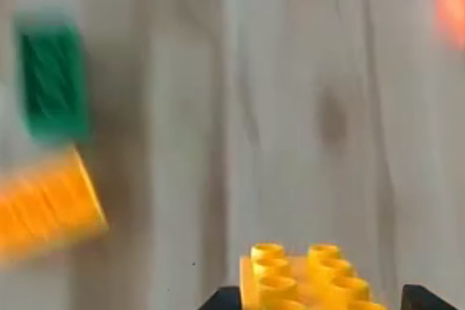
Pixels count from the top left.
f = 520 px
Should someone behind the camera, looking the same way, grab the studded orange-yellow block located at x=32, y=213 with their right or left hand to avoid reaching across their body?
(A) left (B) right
A
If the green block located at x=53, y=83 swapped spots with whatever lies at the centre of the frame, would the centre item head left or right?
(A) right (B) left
B
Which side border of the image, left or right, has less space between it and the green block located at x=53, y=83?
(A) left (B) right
A
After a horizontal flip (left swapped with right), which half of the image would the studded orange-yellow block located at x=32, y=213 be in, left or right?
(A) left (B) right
B
